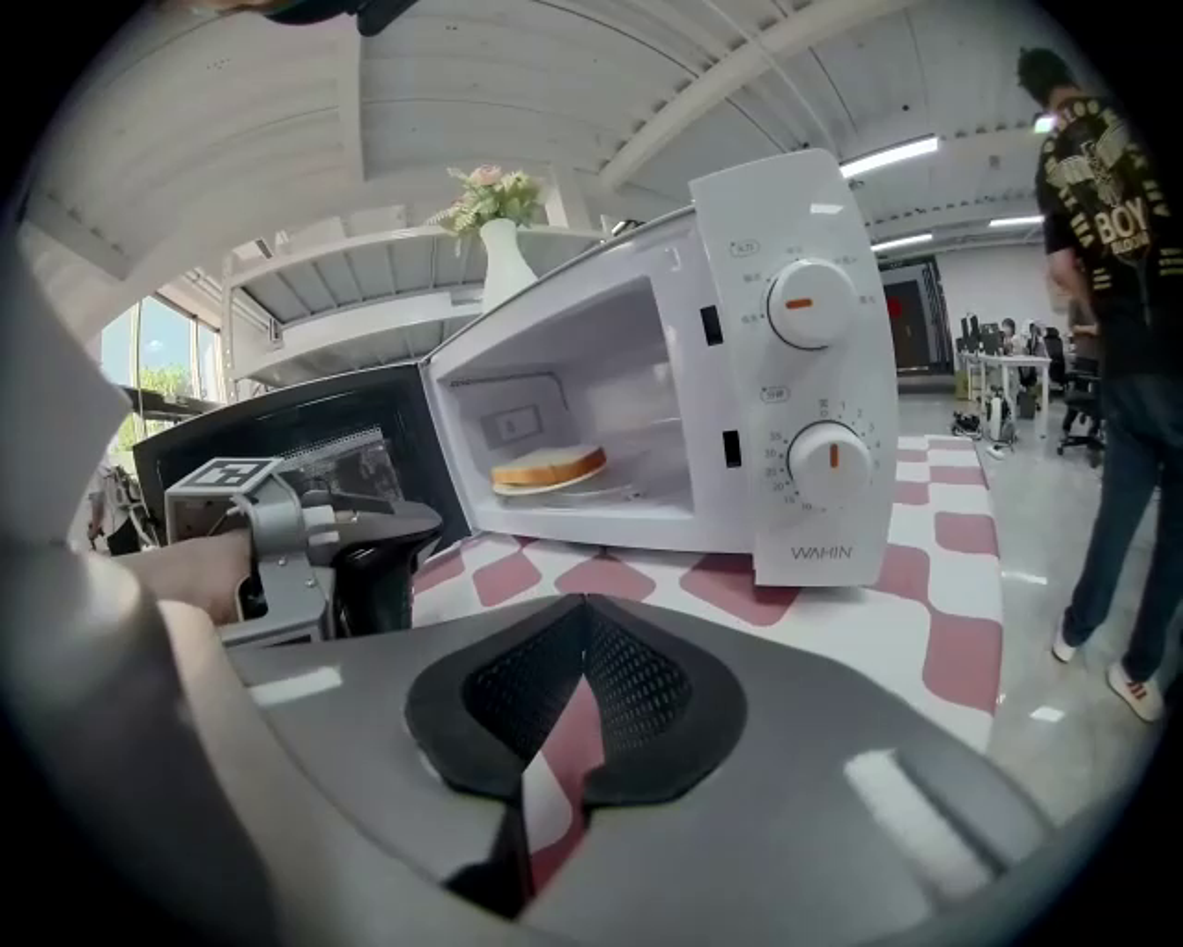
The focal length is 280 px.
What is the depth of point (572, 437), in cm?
54.9
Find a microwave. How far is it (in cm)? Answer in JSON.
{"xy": [716, 346], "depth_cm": 15.5}
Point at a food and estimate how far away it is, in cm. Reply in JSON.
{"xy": [551, 465], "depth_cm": 31.4}
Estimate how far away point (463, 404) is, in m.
0.351
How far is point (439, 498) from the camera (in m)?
0.325
